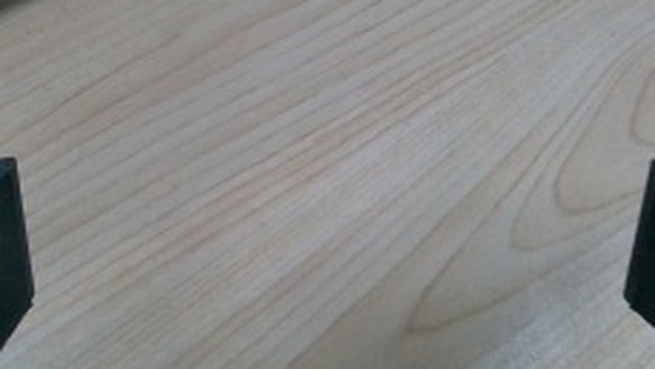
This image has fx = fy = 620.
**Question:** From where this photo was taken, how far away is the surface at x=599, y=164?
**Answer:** 22.5 cm.

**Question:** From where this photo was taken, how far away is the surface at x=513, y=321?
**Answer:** 19.2 cm.

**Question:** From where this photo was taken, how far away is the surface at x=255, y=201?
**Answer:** 22.5 cm.

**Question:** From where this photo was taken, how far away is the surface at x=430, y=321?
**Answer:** 19.3 cm.

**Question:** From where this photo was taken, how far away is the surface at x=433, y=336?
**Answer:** 19.0 cm.

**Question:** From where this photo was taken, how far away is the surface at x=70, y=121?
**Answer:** 25.8 cm.

